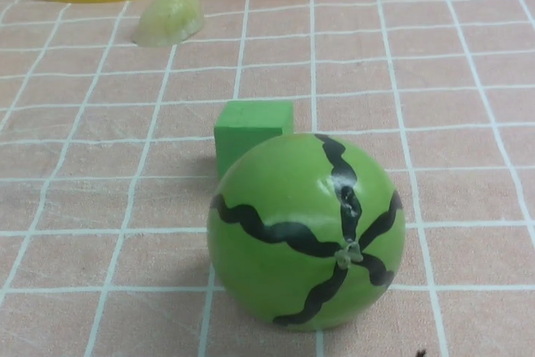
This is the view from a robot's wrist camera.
For a 15 cm opening, is the toy watermelon at [306, 209] narrow enough?
A: Yes
B: No
Answer: A
Tell me how far into the scene the toy watermelon at [306, 209] sits, measured from the camera.
A: 14 cm
B: 23 cm
Answer: B
